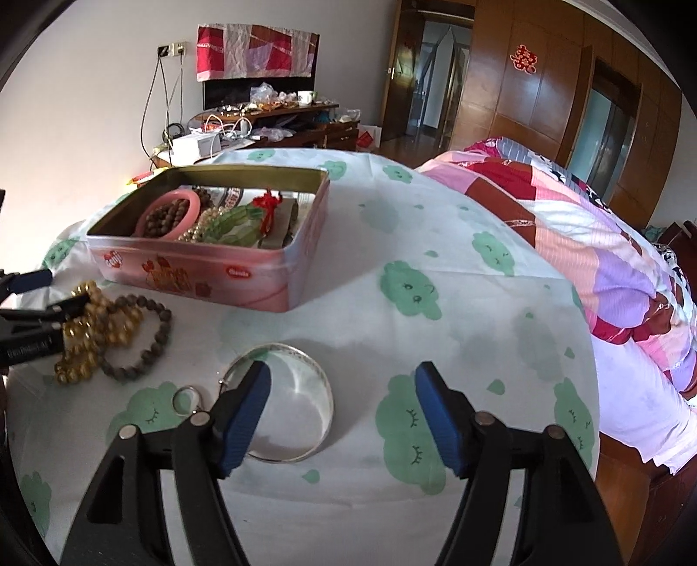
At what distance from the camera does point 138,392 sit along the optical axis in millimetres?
119

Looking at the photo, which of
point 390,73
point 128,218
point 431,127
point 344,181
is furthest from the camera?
point 431,127

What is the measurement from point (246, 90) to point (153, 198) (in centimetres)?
151.7

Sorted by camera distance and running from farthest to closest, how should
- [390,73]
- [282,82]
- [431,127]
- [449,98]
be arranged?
[431,127]
[449,98]
[390,73]
[282,82]

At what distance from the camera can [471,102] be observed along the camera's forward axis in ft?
6.73

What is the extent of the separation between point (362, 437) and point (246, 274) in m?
0.11

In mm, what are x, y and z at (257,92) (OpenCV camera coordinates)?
(-462, -1140, 1118)

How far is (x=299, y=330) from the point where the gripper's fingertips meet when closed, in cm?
4.8

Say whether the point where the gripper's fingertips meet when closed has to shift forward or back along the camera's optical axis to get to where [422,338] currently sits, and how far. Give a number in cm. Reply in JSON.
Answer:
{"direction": "forward", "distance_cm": 3.8}

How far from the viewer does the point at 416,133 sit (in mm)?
3621

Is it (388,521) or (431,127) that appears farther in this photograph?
(431,127)

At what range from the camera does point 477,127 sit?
2201 mm

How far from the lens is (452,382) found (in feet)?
0.48

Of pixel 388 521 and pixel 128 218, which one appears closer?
pixel 388 521

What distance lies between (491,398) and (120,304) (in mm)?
267

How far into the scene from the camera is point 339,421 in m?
0.13

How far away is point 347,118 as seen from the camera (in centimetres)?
163.6

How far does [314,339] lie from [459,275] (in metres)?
0.14

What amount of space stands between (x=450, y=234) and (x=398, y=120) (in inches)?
144.35

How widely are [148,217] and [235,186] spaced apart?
0.11 m

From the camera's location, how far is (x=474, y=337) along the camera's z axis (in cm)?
16.9

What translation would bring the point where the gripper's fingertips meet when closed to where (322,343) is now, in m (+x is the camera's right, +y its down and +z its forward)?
(-0.012, -0.008, 0.031)

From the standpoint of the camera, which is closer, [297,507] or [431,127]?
[297,507]

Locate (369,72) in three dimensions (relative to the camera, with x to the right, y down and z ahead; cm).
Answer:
(30.0, -233.0, 202.7)

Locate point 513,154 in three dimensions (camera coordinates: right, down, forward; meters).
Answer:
(0.834, -0.683, 0.948)

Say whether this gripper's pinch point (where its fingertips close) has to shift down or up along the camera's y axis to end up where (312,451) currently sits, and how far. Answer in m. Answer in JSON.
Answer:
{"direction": "down", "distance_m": 0.039}

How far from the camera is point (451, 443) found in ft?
0.23
